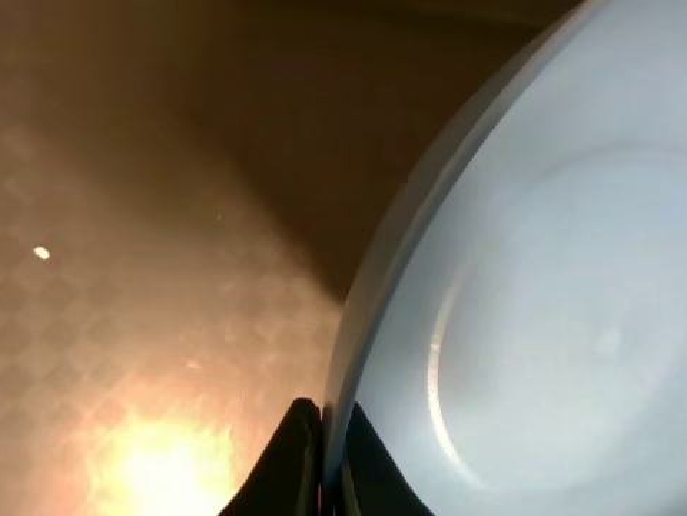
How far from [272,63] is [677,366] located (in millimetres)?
190

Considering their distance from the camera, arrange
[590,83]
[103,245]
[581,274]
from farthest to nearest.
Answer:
[103,245], [581,274], [590,83]

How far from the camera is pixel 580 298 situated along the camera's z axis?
128 mm

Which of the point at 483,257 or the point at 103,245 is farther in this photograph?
the point at 103,245

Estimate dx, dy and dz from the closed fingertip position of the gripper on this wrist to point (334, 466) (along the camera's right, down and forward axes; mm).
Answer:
(4, 0, -20)

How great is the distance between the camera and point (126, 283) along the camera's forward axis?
19.2 cm

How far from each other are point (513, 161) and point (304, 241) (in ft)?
0.400

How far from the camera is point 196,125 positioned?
19.7cm

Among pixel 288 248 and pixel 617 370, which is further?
pixel 288 248

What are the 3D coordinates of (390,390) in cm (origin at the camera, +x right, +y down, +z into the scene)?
(1.1, 3.2, 11.4)

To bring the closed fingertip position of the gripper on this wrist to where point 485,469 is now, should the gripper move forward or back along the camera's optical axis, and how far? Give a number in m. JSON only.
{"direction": "forward", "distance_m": 0.037}

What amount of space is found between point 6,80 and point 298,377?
0.568ft

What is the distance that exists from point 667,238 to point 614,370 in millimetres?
40

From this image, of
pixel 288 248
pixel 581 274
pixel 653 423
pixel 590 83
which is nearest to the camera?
pixel 590 83

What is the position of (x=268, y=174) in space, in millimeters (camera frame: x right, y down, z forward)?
(-34, -38, 208)

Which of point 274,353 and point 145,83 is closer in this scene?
point 145,83

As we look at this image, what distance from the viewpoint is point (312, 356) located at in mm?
222

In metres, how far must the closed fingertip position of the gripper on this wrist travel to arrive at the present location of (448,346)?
0.042

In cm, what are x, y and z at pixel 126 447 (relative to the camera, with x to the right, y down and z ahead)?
(-9.5, 8.3, 19.6)

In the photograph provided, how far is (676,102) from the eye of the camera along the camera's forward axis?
0.380 ft

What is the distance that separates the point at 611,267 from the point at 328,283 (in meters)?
0.123

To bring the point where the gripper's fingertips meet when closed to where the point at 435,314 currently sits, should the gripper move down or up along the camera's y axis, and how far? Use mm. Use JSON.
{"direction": "up", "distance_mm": 20}

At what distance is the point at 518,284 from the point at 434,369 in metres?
0.031

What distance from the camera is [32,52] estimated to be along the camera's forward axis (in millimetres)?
174

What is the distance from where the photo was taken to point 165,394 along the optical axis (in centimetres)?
20.0

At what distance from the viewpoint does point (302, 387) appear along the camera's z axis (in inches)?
8.72

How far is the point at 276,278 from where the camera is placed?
21.3 cm
